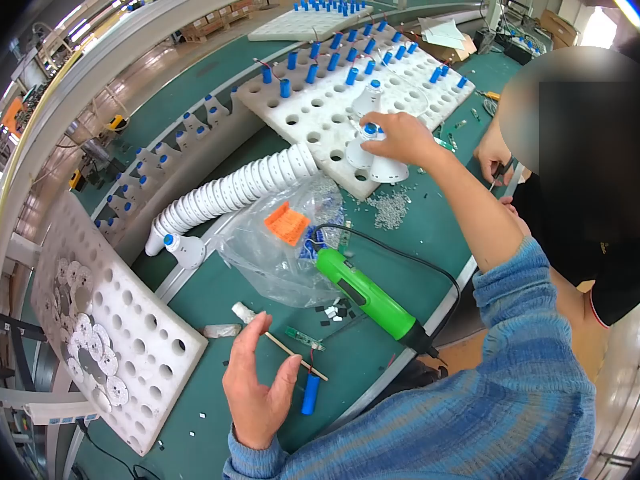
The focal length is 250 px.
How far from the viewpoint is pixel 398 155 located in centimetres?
30.6

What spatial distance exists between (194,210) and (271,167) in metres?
0.17

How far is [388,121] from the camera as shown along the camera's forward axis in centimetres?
31.1

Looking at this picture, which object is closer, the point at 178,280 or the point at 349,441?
the point at 349,441

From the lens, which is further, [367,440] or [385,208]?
[385,208]

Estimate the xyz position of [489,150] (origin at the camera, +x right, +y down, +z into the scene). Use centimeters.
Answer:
(33.1, -17.9, 37.5)

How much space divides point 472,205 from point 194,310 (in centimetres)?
47.6

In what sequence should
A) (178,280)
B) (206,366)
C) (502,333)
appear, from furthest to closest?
(178,280) → (206,366) → (502,333)

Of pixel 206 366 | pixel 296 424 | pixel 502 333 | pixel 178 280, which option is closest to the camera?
pixel 502 333

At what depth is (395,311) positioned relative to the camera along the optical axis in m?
0.33

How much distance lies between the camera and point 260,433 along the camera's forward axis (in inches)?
7.45

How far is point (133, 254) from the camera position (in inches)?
16.44

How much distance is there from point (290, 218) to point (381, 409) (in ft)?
0.99

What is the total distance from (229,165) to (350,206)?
0.993 feet

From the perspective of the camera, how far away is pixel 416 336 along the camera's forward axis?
32.2 centimetres

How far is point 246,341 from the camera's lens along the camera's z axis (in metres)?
0.21

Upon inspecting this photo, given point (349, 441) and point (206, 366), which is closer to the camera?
point (349, 441)

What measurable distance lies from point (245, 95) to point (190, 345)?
496 millimetres

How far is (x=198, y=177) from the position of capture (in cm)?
49.6

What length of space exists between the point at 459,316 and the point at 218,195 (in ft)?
1.99

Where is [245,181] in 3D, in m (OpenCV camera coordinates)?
(-0.127, -0.099, 0.395)

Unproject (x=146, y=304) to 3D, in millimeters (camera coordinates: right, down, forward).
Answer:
(-308, 110, 343)

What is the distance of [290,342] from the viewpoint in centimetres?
36.5
